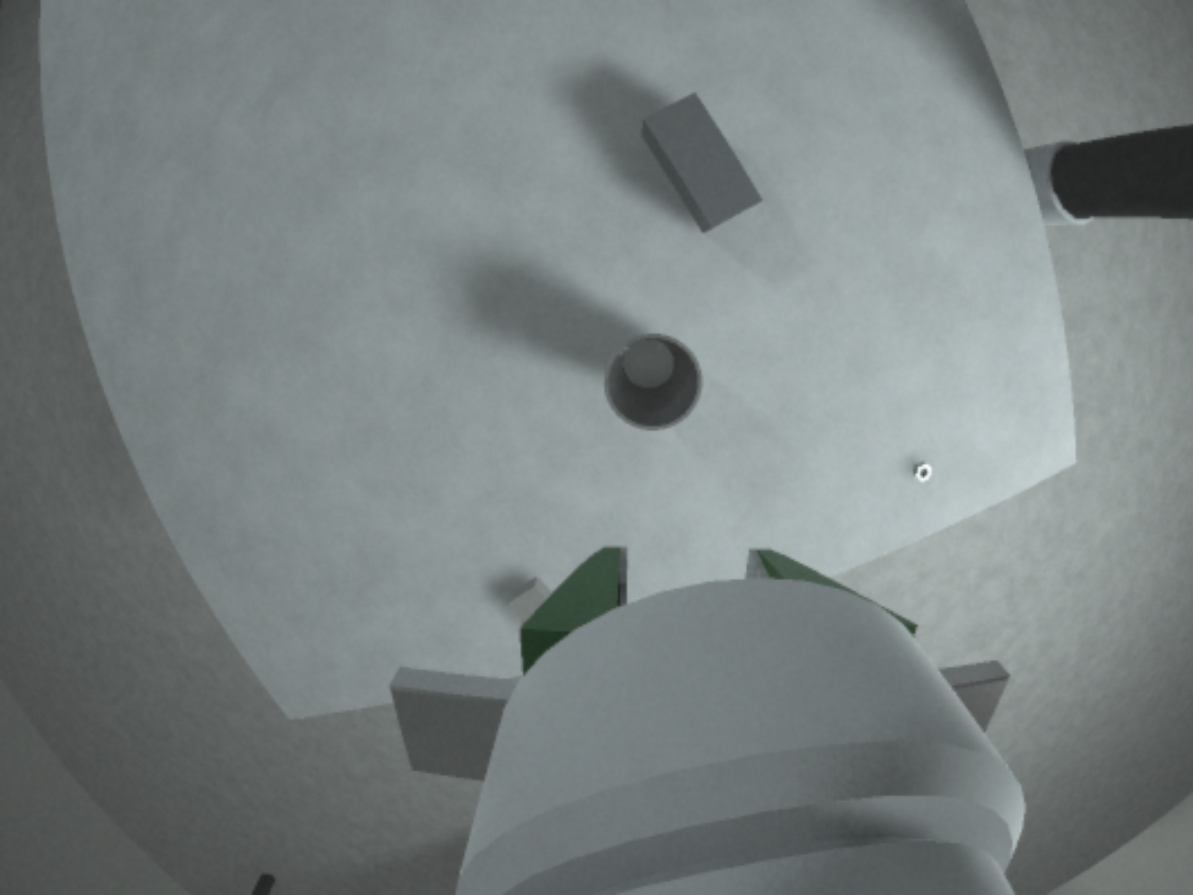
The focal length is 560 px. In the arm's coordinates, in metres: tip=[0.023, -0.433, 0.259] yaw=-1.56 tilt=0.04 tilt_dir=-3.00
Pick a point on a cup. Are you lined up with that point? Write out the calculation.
Cup: at (652, 382)
Where the gripper would land: (644, 360)
Gap right in the picture ≈ 0.007 m
Gap up in the picture ≈ -0.019 m
Picture right, in the arm's axes = (cos(yaw), sin(yaw)) = (cos(-1.56), sin(-1.56)) = (0.011, -1.000)
Picture up, in the arm's axes = (-sin(yaw), cos(yaw)) = (1.000, 0.011)
Move = gap right · picture right + gap up · picture up = 0.007 · (0.011, -1.000) + (-0.019) · (1.000, 0.011) = (-0.019, -0.007) m
Target = tip + move = (0.023, -0.433) + (-0.019, -0.007) = (0.004, -0.440) m
Distance to move = √((-0.019)² + (-0.007)²) = 0.02025 m
Lined up (within 0.02 m)? 0.02025 ≥ 0.02, so no
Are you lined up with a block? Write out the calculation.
Block: at (700, 163)
Where the gripper would land: (644, 360)
Gap right in the picture ≈ 0.034 m
Gap up in the picture ≈ 0.162 m
Picture right, in the arm's axes = (cos(yaw), sin(yaw)) = (cos(-1.56), sin(-1.56)) = (0.011, -1.000)
Picture up, in the arm's axes = (-sin(yaw), cos(yaw)) = (1.000, 0.011)
Move = gap right · picture right + gap up · picture up = 0.034 · (0.011, -1.000) + 0.162 · (1.000, 0.011) = (0.162, -0.032) m
Target = tip + move = (0.023, -0.433) + (0.162, -0.032) = (0.185, -0.465) m
Distance to move = √(0.162² + (-0.032)²) = 0.165 m
Lined up (within 0.02 m)? 0.165 ≥ 0.02, so no
